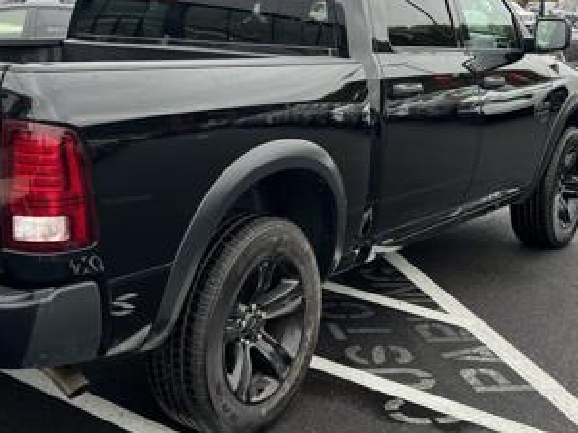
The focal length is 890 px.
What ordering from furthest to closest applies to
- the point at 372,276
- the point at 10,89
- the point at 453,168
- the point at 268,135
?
1. the point at 372,276
2. the point at 453,168
3. the point at 268,135
4. the point at 10,89

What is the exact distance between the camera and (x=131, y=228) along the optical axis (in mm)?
2593

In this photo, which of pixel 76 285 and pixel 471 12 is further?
pixel 471 12

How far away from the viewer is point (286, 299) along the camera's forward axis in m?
3.39

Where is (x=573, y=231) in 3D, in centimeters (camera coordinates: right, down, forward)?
(190, 9, 627)

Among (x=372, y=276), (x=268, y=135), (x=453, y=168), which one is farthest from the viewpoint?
(x=372, y=276)

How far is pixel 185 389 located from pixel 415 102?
173cm

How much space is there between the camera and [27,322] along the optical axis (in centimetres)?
237

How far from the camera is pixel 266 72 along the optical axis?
316 cm

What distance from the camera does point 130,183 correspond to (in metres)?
2.56

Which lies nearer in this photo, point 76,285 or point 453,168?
point 76,285

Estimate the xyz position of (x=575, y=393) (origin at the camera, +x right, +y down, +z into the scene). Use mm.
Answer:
(1172, 723, 3922)

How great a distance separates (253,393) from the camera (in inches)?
131

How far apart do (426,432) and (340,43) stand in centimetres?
156

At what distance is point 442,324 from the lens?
4.64m

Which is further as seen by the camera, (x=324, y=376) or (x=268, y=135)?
(x=324, y=376)

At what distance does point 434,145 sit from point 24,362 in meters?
2.42

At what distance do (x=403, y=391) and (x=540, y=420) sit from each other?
534mm

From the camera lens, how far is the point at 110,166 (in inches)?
97.7

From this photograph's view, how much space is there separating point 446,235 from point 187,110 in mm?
3954

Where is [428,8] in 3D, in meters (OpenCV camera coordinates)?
(0.67, -1.00, 4.30)

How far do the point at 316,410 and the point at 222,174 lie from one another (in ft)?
3.88

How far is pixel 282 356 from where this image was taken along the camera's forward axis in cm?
344
